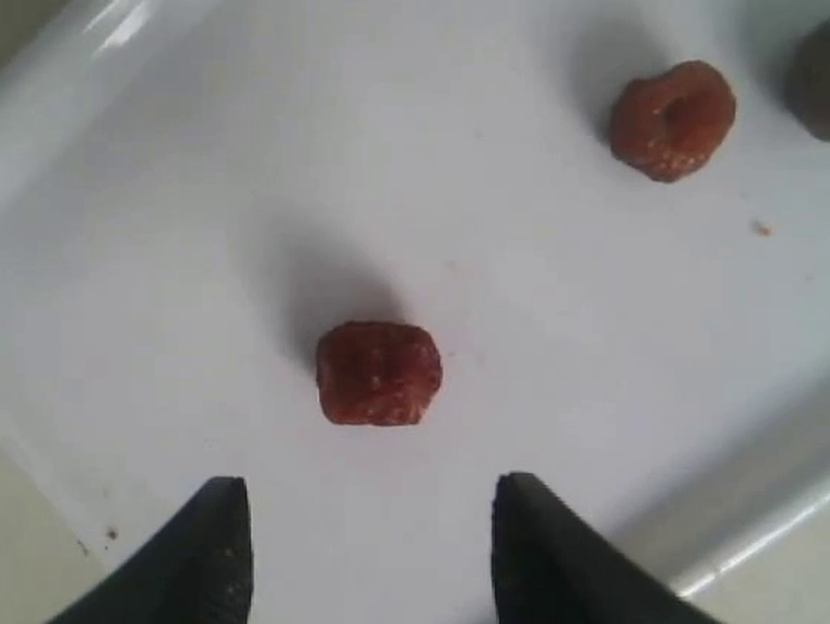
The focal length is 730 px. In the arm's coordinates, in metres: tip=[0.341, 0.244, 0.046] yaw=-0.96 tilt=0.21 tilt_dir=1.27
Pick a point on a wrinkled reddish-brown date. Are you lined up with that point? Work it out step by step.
Wrinkled reddish-brown date: pixel (378, 370)
Going straight down, the gripper lands at: (394, 438)
Offset right in the image ≈ -0.004 m
Offset up in the image ≈ 0.017 m
Image right, in the arm's axes = (cos(yaw), sin(yaw)) = (cos(-0.96), sin(-0.96)) = (0.574, -0.819)
Image up, in the arm's axes = (-sin(yaw), cos(yaw)) = (0.819, 0.574)
Move = offset right * image right + offset up * image up = -0.004 * (0.574, -0.819) + 0.017 * (0.819, 0.574) = (0.012, 0.013) m
Goal = tip + move = (0.341, 0.244) + (0.012, 0.013) = (0.353, 0.257) m
Length of the move = sqrt(0.012^2 + 0.013^2) = 0.018 m
Lined up (within 0.02 m)? 0.018 < 0.02, so yes
